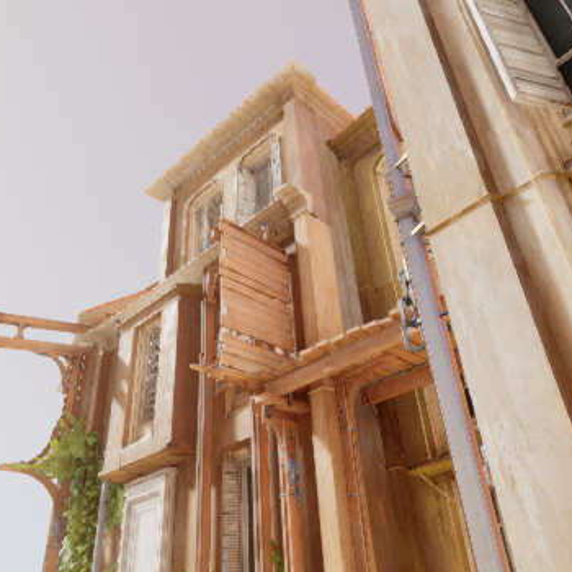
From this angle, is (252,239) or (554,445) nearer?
(554,445)

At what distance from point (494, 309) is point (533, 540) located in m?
1.23

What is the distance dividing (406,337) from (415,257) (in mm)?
649

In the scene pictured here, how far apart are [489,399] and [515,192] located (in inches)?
53.1

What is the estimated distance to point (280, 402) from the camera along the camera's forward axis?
8.94m

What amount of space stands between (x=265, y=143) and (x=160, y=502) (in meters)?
8.93

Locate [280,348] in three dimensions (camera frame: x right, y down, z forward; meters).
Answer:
(-0.09, 1.21, 10.19)

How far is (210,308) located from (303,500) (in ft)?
17.2

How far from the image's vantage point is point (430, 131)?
3939mm

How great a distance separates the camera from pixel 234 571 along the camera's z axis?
32.1 feet

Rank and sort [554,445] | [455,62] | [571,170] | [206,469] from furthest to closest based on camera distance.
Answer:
1. [206,469]
2. [455,62]
3. [571,170]
4. [554,445]

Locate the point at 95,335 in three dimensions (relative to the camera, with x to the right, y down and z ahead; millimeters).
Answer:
(-5625, 1466, 16014)

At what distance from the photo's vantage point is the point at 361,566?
765 centimetres

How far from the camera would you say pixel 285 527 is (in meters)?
8.49

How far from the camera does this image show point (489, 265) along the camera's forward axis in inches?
125

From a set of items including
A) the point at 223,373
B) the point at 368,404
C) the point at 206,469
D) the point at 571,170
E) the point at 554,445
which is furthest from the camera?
the point at 206,469

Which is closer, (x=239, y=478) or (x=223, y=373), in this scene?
(x=223, y=373)

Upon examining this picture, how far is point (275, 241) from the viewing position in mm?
11842

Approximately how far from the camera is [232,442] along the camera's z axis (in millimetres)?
10660

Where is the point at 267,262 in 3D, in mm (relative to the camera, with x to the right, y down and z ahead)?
(-370, -499, 10869)

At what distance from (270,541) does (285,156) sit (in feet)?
27.5

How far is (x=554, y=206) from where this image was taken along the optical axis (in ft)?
10.0

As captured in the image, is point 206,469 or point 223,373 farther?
point 206,469
